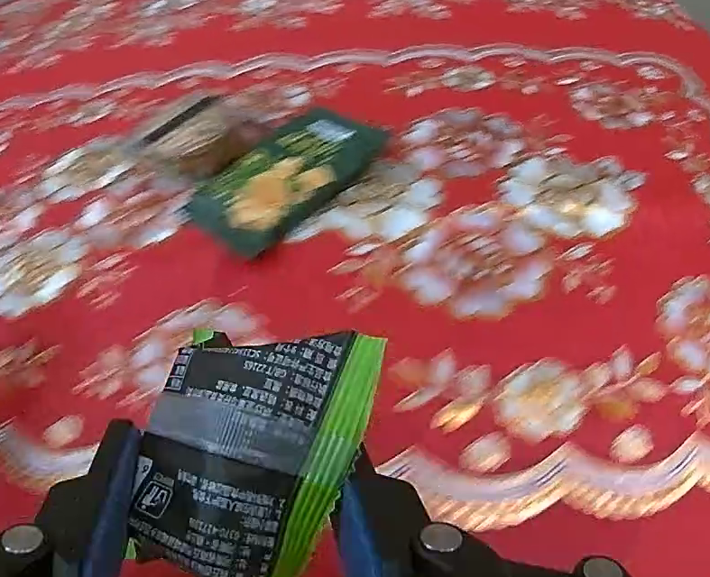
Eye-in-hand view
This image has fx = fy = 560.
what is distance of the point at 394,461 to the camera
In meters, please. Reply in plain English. 0.169 m, roughly.
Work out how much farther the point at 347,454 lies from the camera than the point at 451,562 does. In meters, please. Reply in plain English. Around 0.023 m deeper.
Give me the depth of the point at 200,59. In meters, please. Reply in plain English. It's about 0.343 m away.
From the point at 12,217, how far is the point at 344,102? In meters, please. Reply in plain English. The distance is about 0.193 m.
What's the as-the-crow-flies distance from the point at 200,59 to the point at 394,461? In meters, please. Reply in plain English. That's roughly 0.295 m.
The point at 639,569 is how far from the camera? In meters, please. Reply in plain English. Estimated at 0.139 m.
